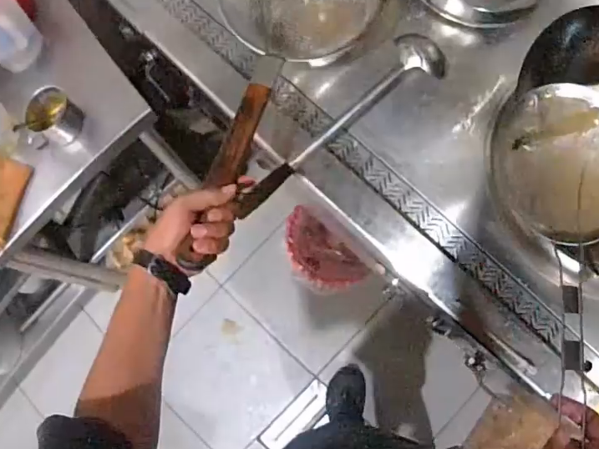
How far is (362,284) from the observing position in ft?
4.306

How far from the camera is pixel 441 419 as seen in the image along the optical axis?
1.384 meters

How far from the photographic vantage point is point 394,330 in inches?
55.40

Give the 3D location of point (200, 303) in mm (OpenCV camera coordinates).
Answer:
(-301, 237, 1524)

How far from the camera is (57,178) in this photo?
2.558ft

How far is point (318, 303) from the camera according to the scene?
1.396 meters

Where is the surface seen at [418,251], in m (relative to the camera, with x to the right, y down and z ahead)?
(0.185, 0.043, 0.791)

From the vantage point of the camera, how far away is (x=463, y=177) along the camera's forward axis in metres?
0.841

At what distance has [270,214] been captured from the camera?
4.802 ft

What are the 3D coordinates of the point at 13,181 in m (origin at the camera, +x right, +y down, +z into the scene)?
(-0.487, -0.067, 0.773)

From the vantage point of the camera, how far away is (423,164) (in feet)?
2.775

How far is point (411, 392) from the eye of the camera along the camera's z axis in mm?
1420
